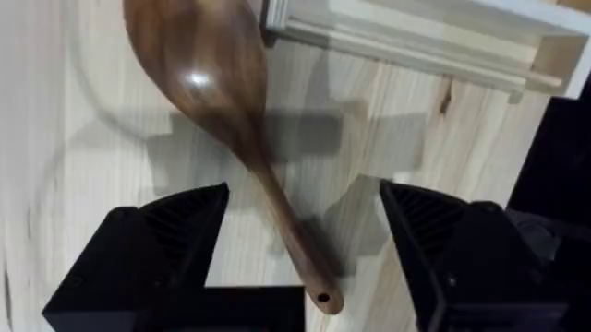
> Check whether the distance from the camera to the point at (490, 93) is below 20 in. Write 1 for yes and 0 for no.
1
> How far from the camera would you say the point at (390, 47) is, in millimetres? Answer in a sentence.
From the lens, the point at (390, 47) is about 212 mm away.
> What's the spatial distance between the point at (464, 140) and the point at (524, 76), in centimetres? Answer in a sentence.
The distance separating the point at (464, 140) and the point at (524, 76) is roughly 5.5 cm.
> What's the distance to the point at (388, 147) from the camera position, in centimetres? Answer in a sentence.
The point at (388, 147) sits 23.6 cm from the camera.
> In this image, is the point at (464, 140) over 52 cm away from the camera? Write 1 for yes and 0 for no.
0
